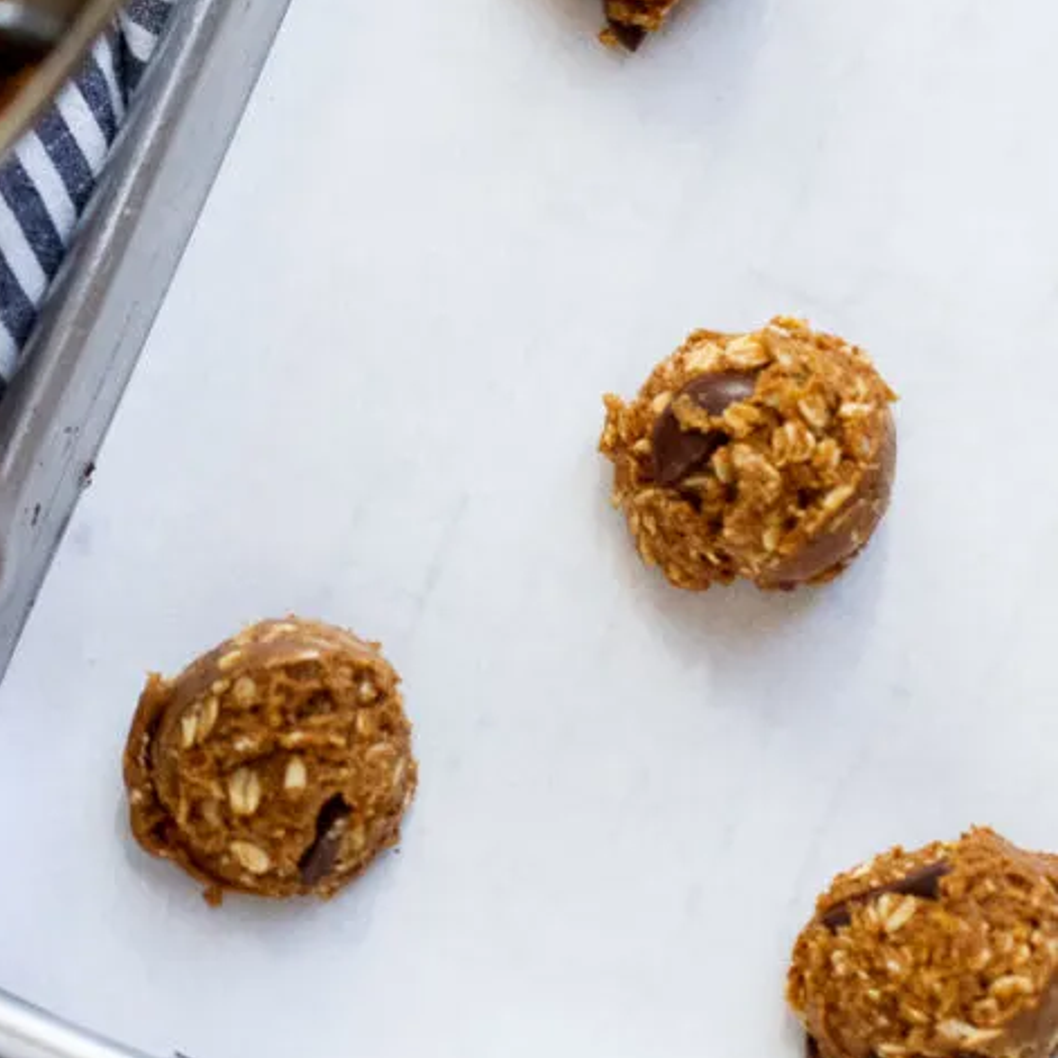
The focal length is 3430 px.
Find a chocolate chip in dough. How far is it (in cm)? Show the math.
Position in the image: (890, 888)
Opposite edges: (821, 919), (951, 870)
Span in the image = sqrt((951 - 821)^2 + (919 - 870)^2) = 139 px
True span ≈ 2.1 cm
Depth = focal length * true span / span in the image = 3430 * 2.1 / 139 = 51.8 cm
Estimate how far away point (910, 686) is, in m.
0.526
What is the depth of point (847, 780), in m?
0.525
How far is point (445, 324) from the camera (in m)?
0.536
